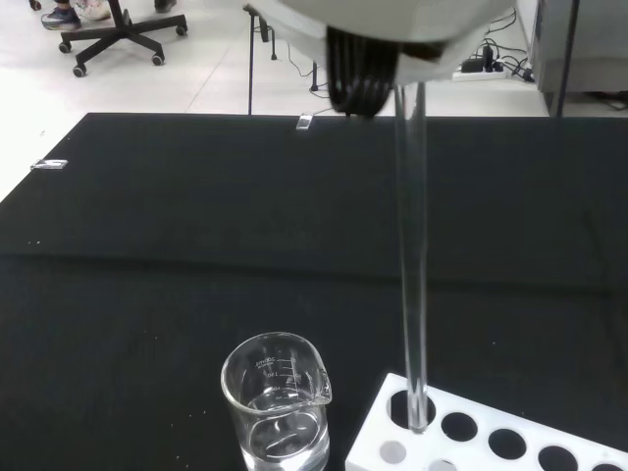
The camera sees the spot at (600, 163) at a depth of 71 centimetres.
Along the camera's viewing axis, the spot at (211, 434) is 47 centimetres out.
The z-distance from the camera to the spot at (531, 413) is 46 centimetres.
